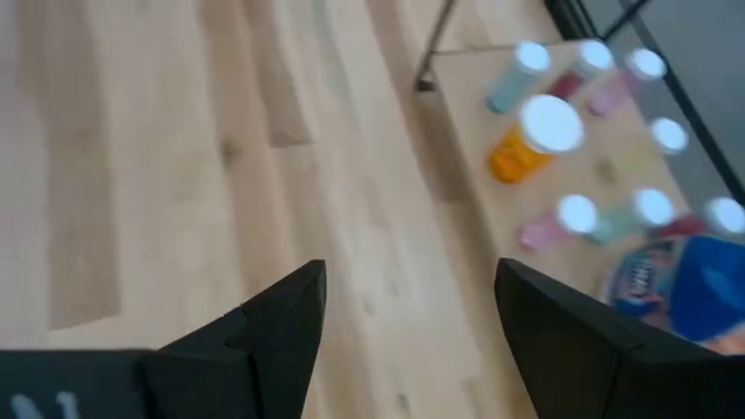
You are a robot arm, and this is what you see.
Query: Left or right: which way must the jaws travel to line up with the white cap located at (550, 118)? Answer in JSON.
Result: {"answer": "right"}
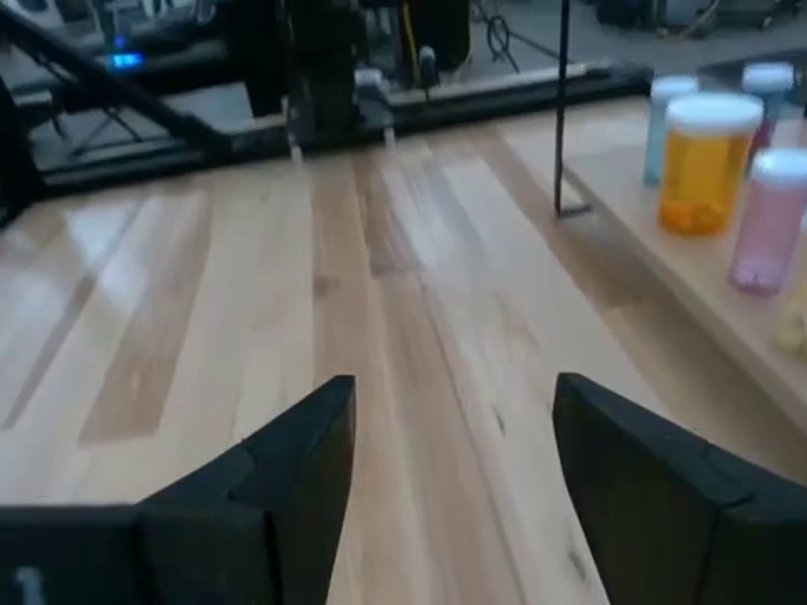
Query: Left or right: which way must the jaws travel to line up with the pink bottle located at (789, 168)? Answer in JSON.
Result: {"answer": "right"}
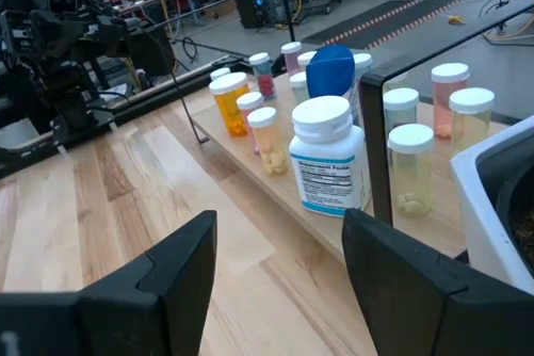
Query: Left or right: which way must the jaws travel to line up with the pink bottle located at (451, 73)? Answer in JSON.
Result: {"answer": "right"}
